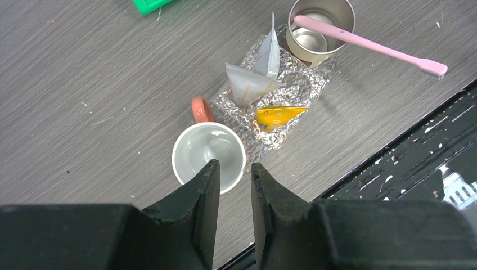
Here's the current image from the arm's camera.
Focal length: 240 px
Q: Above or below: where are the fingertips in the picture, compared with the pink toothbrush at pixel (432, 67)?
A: Below
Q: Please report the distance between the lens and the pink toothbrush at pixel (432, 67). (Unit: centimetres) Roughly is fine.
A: 22 centimetres
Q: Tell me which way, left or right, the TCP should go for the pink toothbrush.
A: Right
